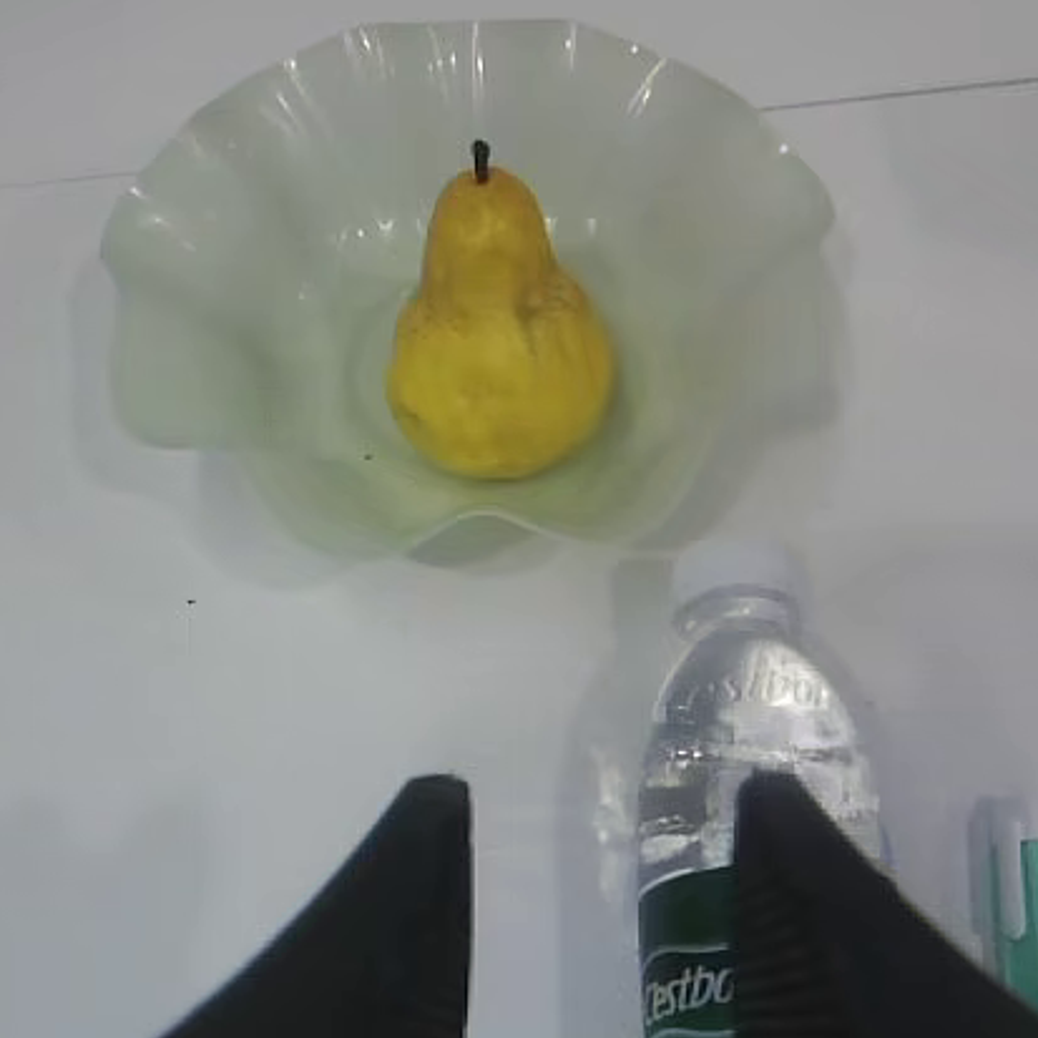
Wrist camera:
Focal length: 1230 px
Operator: How about the pear seen at <496, 358>, does it exceed 7.5 cm across?
a. No
b. Yes
Robot: a
Operator: Now find how far the pear seen at <496, 358> is from the wavy plate seen at <227, 255>.
a. 11 cm
b. 38 cm
c. 17 cm
d. 26 cm
Robot: a
Operator: What's the z-distance of the teal pen-shaped stick seen at <1019, 906> from the camera?
a. 139 cm
b. 294 cm
c. 31 cm
d. 65 cm
Robot: c
